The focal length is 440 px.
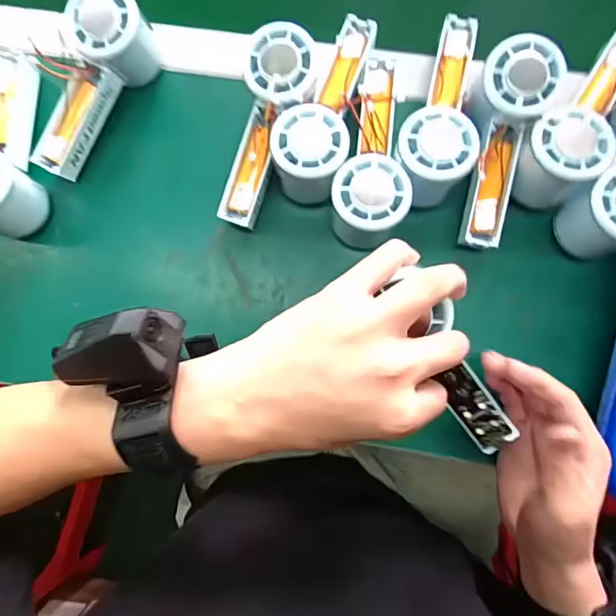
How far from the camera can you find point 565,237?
351mm

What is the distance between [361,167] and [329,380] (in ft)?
0.594

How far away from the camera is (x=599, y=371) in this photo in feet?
1.144

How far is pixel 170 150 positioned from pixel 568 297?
37.1 cm

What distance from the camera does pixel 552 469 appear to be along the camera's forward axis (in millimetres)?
272

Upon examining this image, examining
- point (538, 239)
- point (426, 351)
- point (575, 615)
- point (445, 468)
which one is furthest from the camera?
point (445, 468)

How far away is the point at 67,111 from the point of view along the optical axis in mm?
354

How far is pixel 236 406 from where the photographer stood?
0.705 feet

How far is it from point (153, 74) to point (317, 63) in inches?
6.01

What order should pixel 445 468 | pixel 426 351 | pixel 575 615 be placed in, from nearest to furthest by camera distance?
1. pixel 426 351
2. pixel 575 615
3. pixel 445 468

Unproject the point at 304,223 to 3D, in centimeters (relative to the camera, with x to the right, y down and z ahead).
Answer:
(-0.3, -7.3, 37.5)

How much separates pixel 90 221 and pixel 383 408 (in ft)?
1.053

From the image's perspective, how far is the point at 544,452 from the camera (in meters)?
0.274

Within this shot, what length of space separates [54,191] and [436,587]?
0.433 metres

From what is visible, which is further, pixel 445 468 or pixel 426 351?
pixel 445 468

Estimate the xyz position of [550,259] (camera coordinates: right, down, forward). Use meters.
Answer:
(0.207, -0.041, 0.377)

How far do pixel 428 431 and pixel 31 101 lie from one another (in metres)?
0.477

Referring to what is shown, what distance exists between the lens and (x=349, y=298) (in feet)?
0.744

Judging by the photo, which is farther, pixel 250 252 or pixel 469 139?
pixel 250 252

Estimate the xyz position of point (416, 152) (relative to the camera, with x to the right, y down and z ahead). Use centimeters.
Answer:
(7.8, -11.2, 31.6)

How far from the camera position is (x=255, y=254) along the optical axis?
37.5cm

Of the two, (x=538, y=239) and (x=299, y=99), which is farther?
(x=538, y=239)

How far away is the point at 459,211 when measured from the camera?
375 mm
